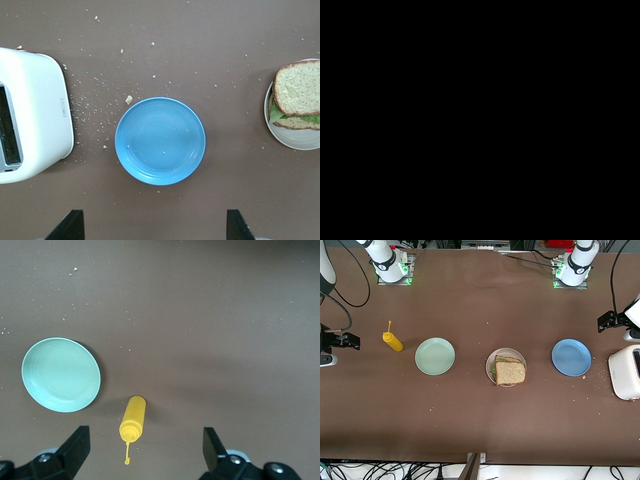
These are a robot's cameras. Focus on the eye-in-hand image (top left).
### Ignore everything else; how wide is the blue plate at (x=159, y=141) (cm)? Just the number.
19.9

